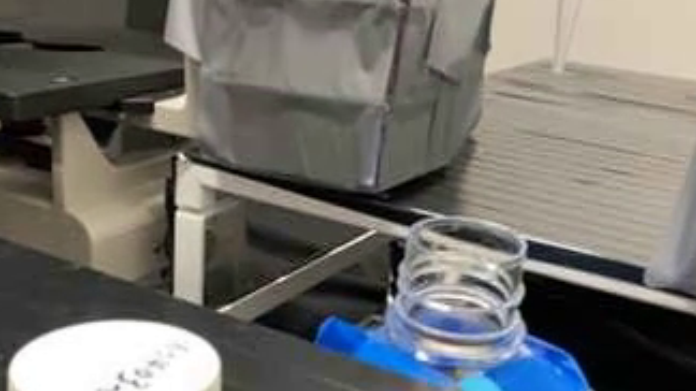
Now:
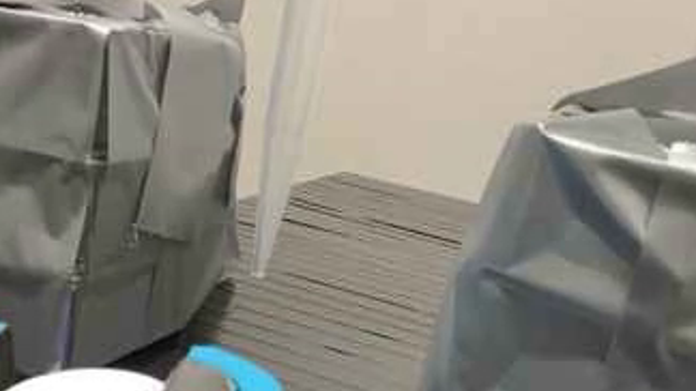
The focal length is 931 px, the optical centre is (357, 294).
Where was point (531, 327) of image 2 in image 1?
out of view
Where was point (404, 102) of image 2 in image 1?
out of view
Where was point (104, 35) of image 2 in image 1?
out of view
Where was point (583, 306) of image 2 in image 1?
out of view
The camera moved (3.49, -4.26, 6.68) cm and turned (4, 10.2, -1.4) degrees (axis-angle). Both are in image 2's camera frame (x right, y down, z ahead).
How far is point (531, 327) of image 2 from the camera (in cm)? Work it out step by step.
Match in image 1: out of view, so can't triangulate
Estimated depth ≈ 21.6 cm
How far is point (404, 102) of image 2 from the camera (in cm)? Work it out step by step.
Match in image 1: out of view, so can't triangulate
Estimated depth ≈ 77.7 cm
